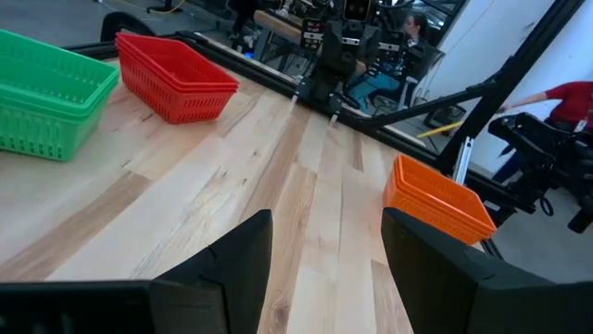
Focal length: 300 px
The in-plane displacement between the gripper axis and the green basket @ <58, 83> amounts to 280 millimetres left and 33 millimetres up.
Right now, the orange basket @ <422, 193> is 364 millimetres from the gripper tips.
To be level with the green basket @ <58, 83>, the gripper must still advance 247 millimetres.
